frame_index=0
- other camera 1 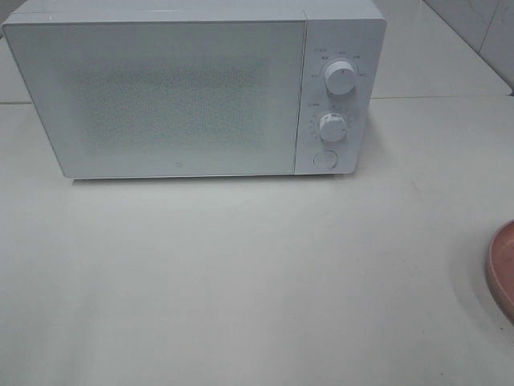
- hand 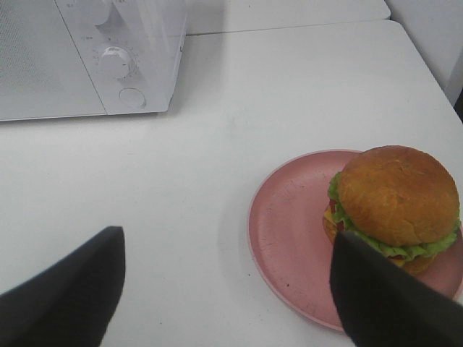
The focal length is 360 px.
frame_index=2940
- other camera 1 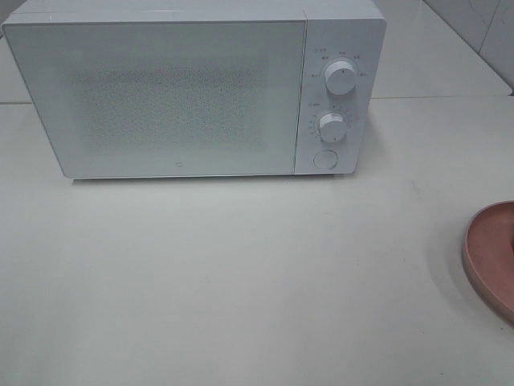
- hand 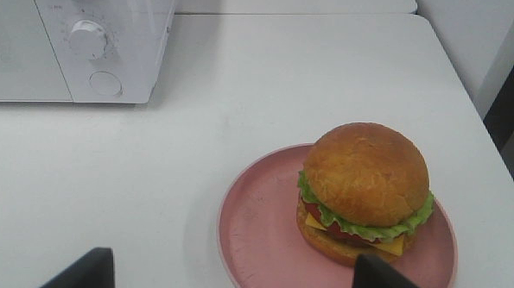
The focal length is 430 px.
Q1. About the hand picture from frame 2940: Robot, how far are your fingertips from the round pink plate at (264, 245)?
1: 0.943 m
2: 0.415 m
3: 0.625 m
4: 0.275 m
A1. 4

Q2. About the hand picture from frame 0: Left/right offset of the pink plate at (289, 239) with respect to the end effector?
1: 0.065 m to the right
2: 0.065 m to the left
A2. 1

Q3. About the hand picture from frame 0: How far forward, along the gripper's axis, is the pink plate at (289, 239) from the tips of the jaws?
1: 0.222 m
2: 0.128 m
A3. 1

